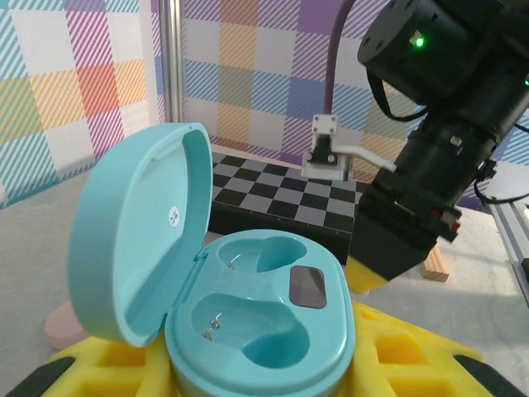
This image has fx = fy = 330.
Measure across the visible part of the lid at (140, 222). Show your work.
Physical span ≈ 4.2 cm
Edge pixels: (112, 339), (164, 124)
Apparent span = √((164 - 112)² + (339 - 124)²) = 221 px
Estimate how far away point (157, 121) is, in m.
0.811
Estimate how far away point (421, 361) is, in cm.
6.2
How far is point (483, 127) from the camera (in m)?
0.220
